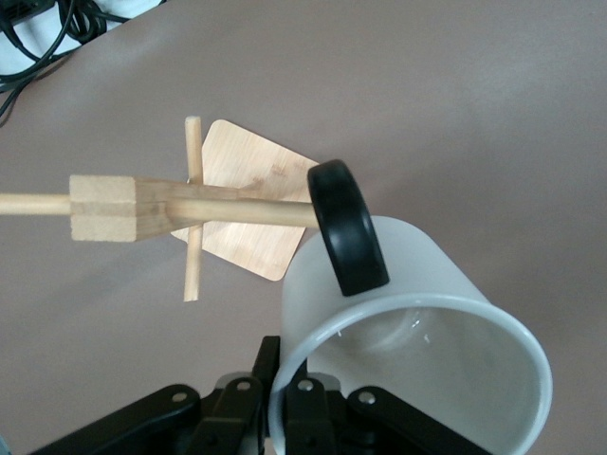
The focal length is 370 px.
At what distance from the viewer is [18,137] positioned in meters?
0.470

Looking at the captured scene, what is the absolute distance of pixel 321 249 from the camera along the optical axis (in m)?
0.166

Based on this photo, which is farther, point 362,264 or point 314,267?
point 314,267

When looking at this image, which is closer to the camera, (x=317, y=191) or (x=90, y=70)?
(x=317, y=191)

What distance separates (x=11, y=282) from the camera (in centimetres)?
48.8

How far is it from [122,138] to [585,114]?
59.1cm

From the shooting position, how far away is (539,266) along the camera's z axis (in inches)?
18.90

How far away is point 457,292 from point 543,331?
0.473 m

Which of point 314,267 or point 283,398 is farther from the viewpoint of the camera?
point 314,267

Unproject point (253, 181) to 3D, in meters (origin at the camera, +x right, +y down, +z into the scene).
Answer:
(-0.067, -0.063, 0.464)

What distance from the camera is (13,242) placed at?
0.483 metres

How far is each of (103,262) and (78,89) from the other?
223 mm

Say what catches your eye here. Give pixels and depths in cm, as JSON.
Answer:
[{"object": "black handle", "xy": [347, 227], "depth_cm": 11.5}, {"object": "rack peg", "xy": [242, 210], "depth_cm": 15.7}]

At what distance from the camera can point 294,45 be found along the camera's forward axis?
0.457 meters

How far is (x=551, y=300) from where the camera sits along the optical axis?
1.587 ft

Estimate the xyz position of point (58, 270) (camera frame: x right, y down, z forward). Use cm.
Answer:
(-33.1, 5.2, 48.5)

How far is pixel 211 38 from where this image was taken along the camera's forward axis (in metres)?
0.457

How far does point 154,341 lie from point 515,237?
499 mm
